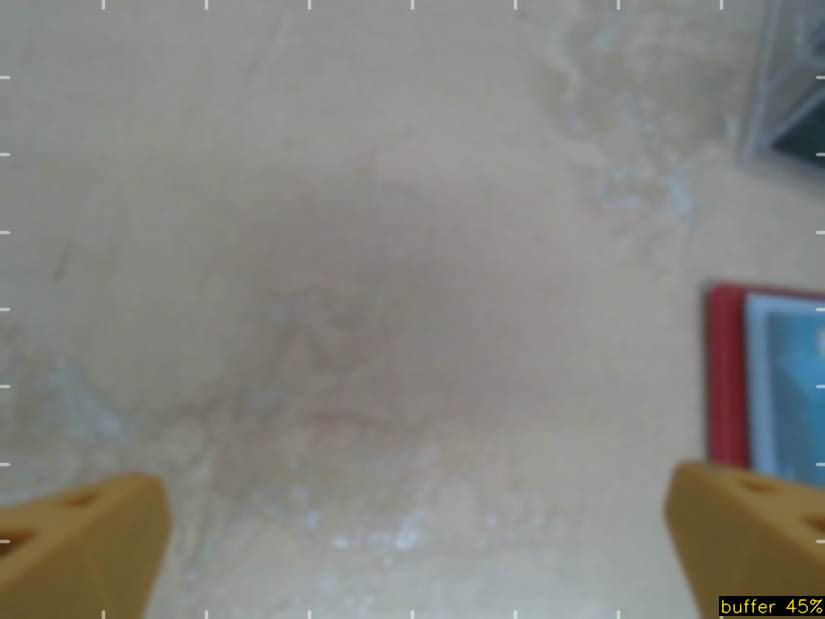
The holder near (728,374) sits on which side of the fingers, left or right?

Right.

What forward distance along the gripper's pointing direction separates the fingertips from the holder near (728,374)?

Roughly 8.6 cm.

